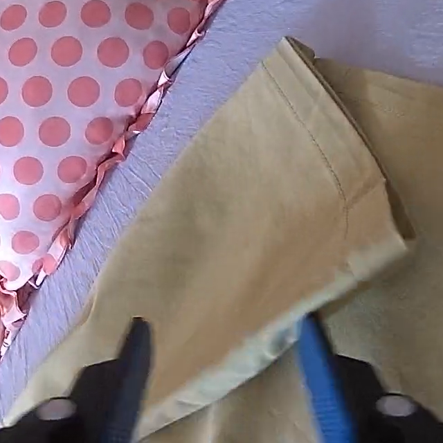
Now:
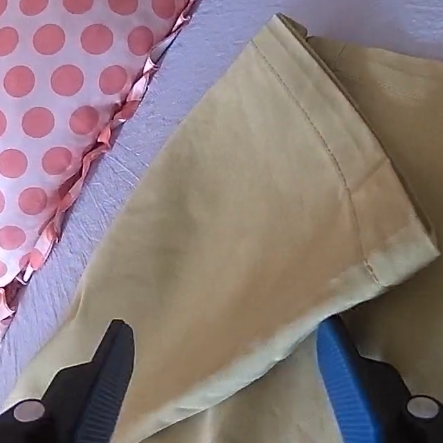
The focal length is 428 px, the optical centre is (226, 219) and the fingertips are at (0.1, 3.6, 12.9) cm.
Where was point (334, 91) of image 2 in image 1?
[337, 112]
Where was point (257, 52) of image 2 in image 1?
[266, 73]
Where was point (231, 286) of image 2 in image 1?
[238, 294]
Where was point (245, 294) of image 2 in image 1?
[252, 302]
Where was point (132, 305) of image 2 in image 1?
[144, 310]
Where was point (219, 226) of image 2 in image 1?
[225, 236]
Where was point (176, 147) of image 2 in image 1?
[188, 161]
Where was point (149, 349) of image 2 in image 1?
[159, 352]
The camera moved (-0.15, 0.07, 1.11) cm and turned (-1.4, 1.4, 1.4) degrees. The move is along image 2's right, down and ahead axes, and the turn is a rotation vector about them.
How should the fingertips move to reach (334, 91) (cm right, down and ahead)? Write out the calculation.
Match in image 1: (337, 112)
Lens distortion: too large to triangulate
Depth by eye ≈ 15.0 cm
Right of the camera ≈ 4.0 cm
Down from the camera ≈ -4.8 cm
From the fingertips = (right, down, depth) - fingertips = (4.0, -4.8, 15.0) - (0.1, 3.6, 12.9) = (3.9, -8.4, 2.1) cm
If I closed now, would that point be between the fingertips? no
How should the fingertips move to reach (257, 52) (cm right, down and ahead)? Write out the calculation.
Match in image 1: (266, 73)
Lens distortion: too large to triangulate
Depth by eye ≈ 18.6 cm
Right of the camera ≈ 1.4 cm
Down from the camera ≈ -7.7 cm
From the fingertips = (right, down, depth) - fingertips = (1.4, -7.7, 18.6) - (0.1, 3.6, 12.9) = (1.3, -11.3, 5.7) cm
If I closed now, would that point be between the fingertips? no
